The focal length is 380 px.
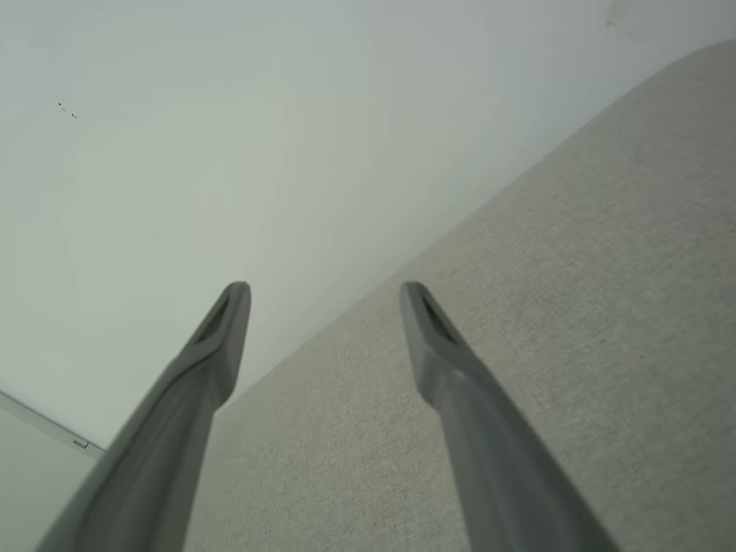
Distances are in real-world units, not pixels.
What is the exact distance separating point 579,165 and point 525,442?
1.238 ft

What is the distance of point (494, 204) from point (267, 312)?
465 millimetres

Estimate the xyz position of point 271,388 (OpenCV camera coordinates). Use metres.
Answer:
(-0.135, 0.156, 0.507)

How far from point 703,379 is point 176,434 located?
23.0 centimetres

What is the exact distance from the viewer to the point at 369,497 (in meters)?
0.27

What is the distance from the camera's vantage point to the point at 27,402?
82.9 centimetres

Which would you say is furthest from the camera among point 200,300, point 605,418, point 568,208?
point 200,300

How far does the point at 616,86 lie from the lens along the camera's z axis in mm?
560

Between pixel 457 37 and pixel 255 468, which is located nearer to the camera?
pixel 255 468

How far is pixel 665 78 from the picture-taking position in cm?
38.9

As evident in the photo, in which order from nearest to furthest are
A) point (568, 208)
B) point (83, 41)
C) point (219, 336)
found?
point (219, 336) → point (568, 208) → point (83, 41)

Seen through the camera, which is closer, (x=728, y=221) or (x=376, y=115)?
(x=728, y=221)

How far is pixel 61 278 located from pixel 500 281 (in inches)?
31.53

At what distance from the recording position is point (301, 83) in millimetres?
536

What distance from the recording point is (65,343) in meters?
0.74

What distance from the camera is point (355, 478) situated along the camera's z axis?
0.933ft

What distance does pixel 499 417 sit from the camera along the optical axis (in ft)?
0.23

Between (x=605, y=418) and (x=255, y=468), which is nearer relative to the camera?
(x=605, y=418)

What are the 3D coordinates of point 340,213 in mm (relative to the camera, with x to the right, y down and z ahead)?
(-49, -107, 629)

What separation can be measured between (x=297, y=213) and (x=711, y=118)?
0.50 meters

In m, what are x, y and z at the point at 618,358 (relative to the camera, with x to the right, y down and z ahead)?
(0.137, 0.045, 0.221)

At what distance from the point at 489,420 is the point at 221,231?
0.64 meters

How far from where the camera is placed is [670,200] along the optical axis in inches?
10.65
